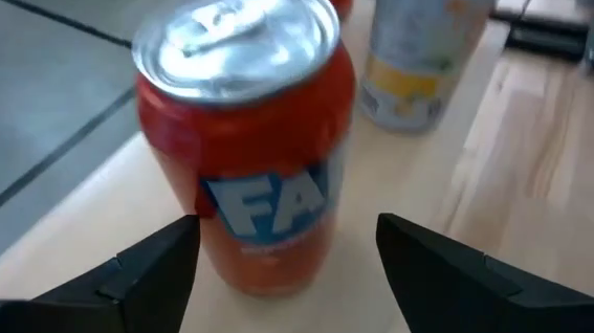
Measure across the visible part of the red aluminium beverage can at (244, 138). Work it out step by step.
Actual size ~ 5.2 cm
Endpoints: (152, 147), (347, 129)
Size in pixels = sqrt((347 - 152)**2 + (147 - 129)**2) = 196 px
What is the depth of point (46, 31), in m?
2.46
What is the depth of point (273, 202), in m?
0.10
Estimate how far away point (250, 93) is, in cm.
7.3
